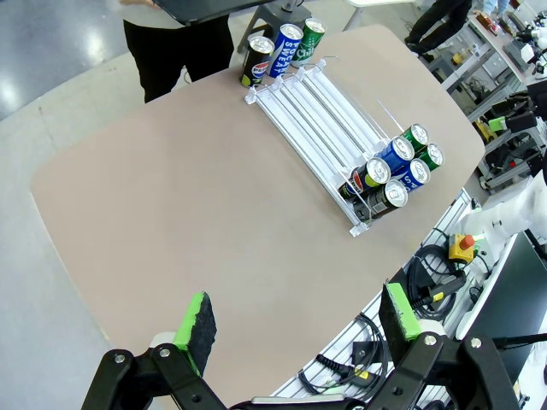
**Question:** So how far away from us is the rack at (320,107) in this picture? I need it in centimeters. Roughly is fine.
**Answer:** About 70 centimeters.

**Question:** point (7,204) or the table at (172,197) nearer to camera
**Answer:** The table at (172,197).

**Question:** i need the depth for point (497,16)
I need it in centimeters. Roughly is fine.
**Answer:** About 174 centimeters.

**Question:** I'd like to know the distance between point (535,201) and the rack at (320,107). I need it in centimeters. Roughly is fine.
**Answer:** About 68 centimeters.

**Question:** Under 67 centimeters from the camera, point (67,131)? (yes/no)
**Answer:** No.

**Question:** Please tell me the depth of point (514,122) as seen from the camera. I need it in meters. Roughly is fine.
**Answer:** About 0.42 meters.

